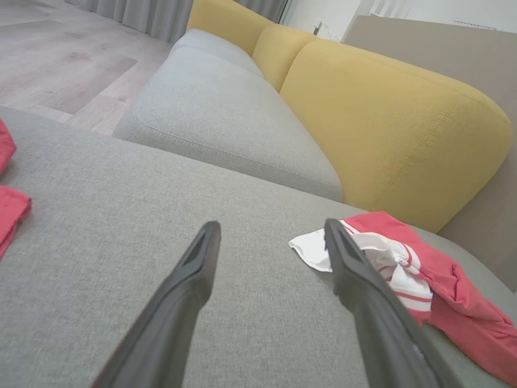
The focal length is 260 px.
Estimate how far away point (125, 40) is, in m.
2.36
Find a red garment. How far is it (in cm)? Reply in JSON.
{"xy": [467, 317], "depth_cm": 27.5}
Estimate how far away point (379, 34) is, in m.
1.34
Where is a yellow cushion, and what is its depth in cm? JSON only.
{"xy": [410, 131], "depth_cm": 61.5}
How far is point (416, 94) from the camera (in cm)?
64.1
